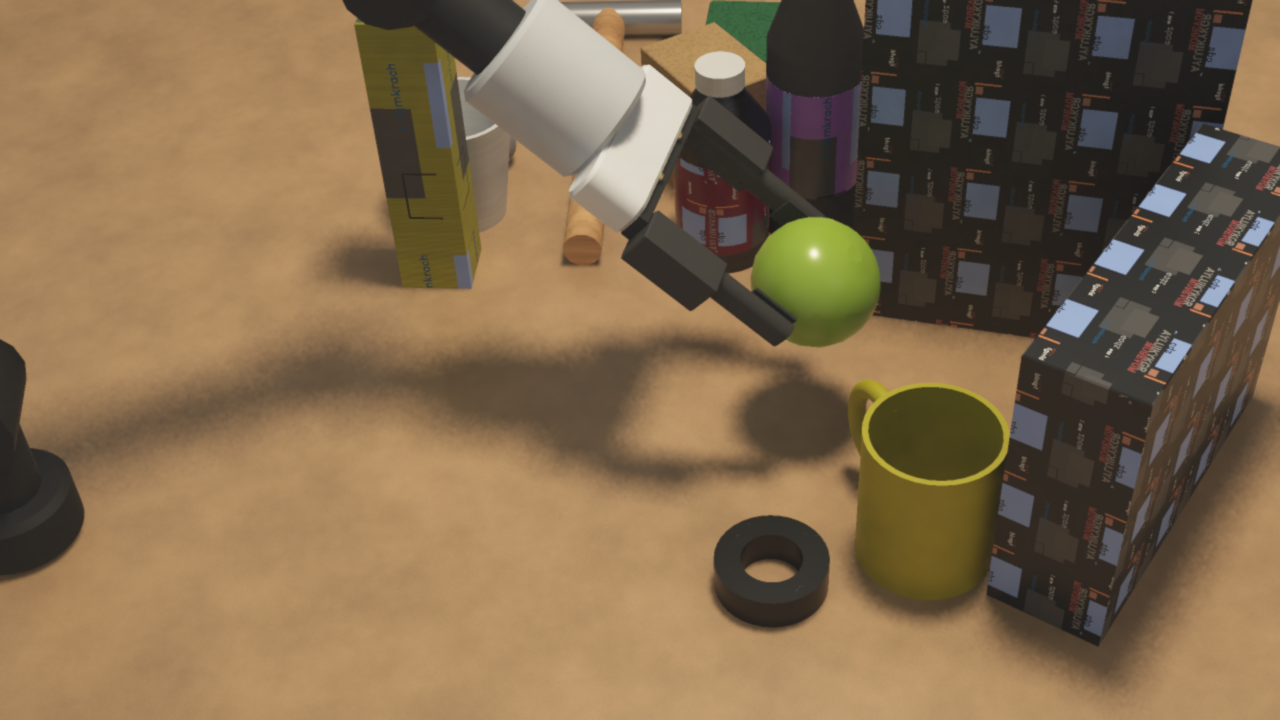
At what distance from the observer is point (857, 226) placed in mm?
957

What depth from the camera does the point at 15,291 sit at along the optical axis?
1.06 m

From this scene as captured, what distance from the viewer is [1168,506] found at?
2.712 feet

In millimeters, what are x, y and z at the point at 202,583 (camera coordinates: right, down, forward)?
(-232, 118, 864)

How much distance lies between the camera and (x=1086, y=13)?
830 mm

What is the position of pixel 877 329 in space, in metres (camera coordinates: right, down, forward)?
(0.144, -0.019, 0.990)

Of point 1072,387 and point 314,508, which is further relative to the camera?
point 314,508

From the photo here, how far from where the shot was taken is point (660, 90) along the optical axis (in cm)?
85.5

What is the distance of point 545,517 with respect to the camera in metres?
0.89

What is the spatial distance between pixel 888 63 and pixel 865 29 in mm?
24

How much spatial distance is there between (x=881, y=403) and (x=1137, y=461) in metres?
0.14

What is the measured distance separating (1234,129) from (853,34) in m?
0.33

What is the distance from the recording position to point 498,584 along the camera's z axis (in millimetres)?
854

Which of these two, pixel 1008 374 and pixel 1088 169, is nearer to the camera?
pixel 1088 169

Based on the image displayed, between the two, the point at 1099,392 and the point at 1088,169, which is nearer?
the point at 1099,392

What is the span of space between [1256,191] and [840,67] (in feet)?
0.85

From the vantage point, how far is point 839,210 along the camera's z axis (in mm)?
1035

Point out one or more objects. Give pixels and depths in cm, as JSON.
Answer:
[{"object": "mug", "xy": [923, 516], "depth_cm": 79.3}]
